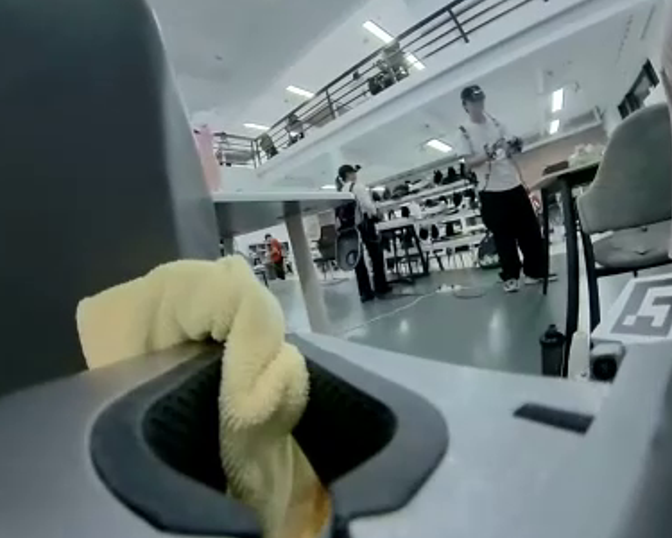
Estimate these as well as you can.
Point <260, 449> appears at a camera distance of 0.09 metres.
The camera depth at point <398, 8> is 4.32 metres.
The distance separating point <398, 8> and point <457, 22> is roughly 2.35 metres.
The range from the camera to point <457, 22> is 3.05 metres.
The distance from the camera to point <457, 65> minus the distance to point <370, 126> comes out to -1.06 metres.
